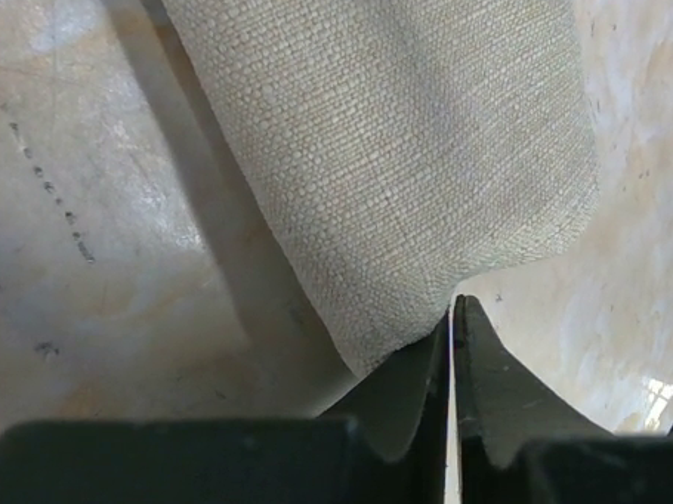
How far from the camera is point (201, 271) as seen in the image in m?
0.11

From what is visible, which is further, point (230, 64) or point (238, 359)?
point (238, 359)

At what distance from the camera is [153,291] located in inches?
4.21

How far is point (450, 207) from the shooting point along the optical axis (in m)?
0.11

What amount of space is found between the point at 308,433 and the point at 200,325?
81 millimetres

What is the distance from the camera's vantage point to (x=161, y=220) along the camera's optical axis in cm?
10.5

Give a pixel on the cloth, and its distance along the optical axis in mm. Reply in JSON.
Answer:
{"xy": [408, 96], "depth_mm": 106}

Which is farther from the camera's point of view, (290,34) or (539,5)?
(539,5)

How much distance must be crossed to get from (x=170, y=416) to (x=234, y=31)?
0.06 metres

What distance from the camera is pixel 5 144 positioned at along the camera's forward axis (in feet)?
0.30

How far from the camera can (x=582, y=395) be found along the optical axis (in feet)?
0.70

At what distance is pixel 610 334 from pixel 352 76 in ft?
0.53

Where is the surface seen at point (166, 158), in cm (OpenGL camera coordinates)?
(-2.5, 1.4, -10.3)

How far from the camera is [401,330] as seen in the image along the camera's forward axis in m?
0.11

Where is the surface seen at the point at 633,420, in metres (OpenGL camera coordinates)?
(0.122, -0.070, -0.248)

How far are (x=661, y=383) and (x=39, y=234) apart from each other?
25.6 centimetres

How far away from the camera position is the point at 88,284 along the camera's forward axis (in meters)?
0.10
